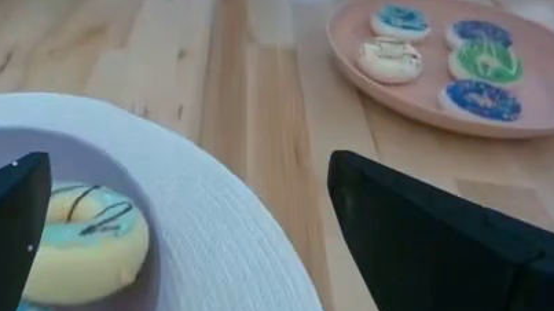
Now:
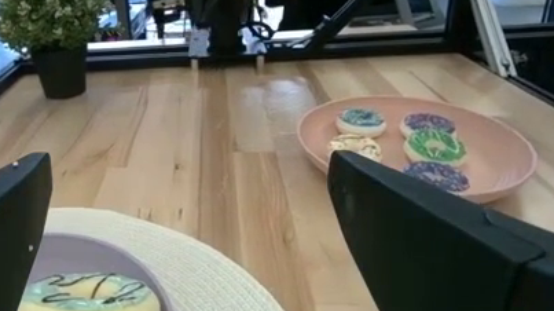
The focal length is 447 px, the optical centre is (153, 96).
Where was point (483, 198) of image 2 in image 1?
[534, 133]
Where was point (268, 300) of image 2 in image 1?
[273, 228]
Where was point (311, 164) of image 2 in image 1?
[337, 69]
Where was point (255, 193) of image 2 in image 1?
[268, 96]
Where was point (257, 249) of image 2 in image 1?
[265, 165]
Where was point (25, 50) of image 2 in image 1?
out of view
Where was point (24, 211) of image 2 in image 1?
on the gripper
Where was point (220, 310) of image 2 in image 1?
[217, 234]
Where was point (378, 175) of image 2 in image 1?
on the gripper
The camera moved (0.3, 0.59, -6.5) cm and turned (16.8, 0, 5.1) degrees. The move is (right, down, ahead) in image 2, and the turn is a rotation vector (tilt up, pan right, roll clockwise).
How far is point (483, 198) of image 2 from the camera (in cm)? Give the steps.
In image 1: (534, 133)
Lens distortion: too large to triangulate
Depth by eye ~ 33.7 cm
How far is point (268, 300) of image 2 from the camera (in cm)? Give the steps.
In image 1: (273, 228)
Lens distortion: small
Corrected for the turn = (273, 228) rotated by (-16.8, 0, -5.1) degrees = (309, 375)
Parallax in y = 375 - 300 = 75 px
Pixels from centre = 375 - 96 = 279 px
Depth = (focal length * move down - pixels from centre * move ahead) / parallax = (447 * 0.59 - 279 * (-6.5)) / 75 = (263.73 - (-1813.5)) / 75 = 2077.23 / 75 = 27.7 cm
